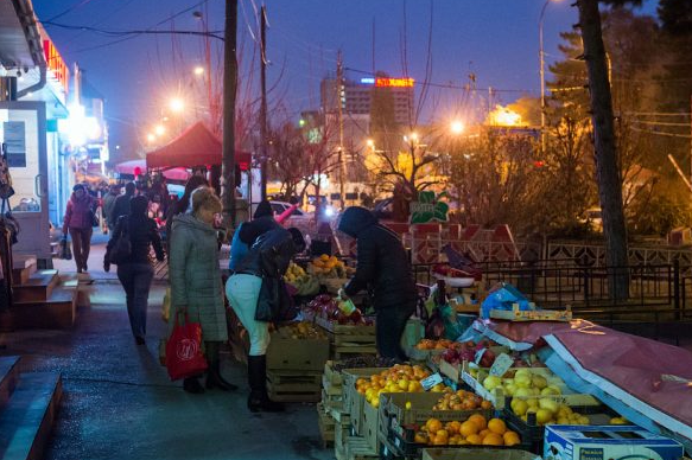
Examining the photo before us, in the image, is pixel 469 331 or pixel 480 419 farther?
pixel 469 331

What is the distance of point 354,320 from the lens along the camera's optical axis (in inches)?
379

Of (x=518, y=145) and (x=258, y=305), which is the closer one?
(x=258, y=305)

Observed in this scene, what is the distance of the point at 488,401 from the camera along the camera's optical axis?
6128 mm

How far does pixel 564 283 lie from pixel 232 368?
1103 cm

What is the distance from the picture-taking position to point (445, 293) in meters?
10.0

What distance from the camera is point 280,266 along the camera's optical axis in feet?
28.4

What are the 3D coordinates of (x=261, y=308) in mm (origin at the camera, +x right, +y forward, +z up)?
(-762, 8458, -714)

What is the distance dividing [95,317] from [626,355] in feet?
32.5

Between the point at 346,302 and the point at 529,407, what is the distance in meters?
4.04

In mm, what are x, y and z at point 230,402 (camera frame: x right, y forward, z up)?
(-1115, 9060, -1673)

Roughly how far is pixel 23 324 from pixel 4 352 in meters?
1.85

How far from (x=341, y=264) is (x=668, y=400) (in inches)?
306

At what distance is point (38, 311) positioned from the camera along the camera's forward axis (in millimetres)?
13001

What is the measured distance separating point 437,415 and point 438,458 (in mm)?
682

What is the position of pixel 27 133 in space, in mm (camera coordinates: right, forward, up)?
(-5092, 15067, 1549)

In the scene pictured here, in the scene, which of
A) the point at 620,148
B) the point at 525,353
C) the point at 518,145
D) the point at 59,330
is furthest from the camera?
the point at 518,145

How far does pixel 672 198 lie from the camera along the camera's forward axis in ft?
105

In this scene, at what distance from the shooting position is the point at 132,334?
41.9ft

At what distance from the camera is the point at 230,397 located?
9256 millimetres

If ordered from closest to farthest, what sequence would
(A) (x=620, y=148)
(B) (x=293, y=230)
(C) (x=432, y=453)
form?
(C) (x=432, y=453) < (B) (x=293, y=230) < (A) (x=620, y=148)

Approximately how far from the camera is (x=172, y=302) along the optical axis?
900 cm

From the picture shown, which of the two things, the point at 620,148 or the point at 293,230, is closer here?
the point at 293,230
